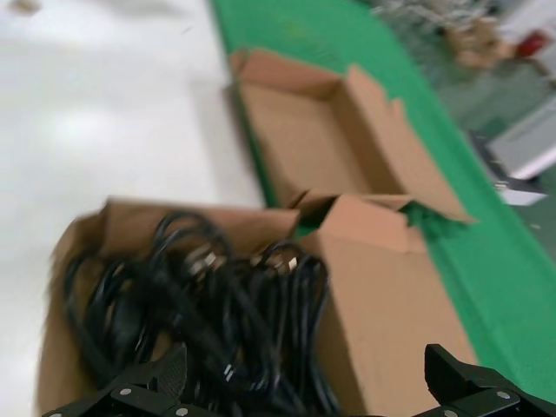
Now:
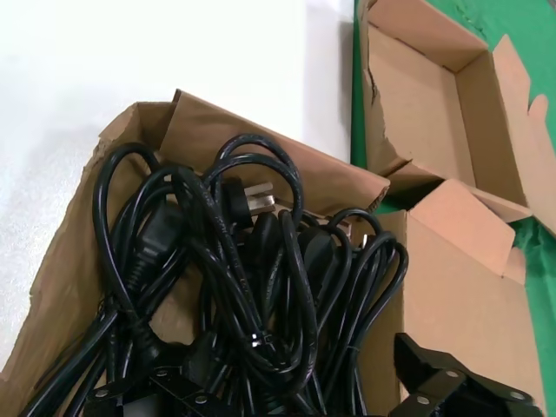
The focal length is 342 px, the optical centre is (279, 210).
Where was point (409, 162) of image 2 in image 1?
[309, 191]
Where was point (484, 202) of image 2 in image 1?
[375, 201]
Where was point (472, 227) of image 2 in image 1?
[371, 223]
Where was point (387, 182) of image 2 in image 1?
[297, 211]
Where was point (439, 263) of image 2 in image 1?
[356, 261]
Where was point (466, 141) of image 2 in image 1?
[351, 153]
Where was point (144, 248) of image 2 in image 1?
[118, 334]
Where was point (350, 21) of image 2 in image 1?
[228, 84]
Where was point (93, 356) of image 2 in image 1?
out of view
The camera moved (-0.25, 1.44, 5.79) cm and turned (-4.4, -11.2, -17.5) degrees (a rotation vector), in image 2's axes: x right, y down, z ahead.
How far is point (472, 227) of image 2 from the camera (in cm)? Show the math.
In image 1: (371, 223)
Lens distortion: small
Without the rotation = (371, 223) rotated by (4.4, 11.2, 17.5) degrees = (441, 237)
Parallax in x = 441 - 472 = -31 px
Pixels from centre = 441 - 279 = 162 px
Depth = (focal length * move right - pixels from centre * move ahead) / parallax = (342 * (-0.25) - 162 * 5.79) / (-31) = (-85.5 - 937.98) / (-31) = -1023.48 / (-31) = 33.0 cm
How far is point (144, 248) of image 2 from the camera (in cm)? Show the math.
In image 1: (118, 334)
Lens distortion: small
Without the rotation = (118, 334) rotated by (4.4, 11.2, 17.5) degrees = (172, 258)
Parallax in x = 172 - 144 = 28 px
Pixels from centre = 172 - 279 = -107 px
Depth = (focal length * move right - pixels from centre * move ahead) / parallax = (342 * (-0.25) - (-107) * 5.79) / 28 = (-85.5 - (-619.53)) / 28 = 534.03 / 28 = 19.1 cm
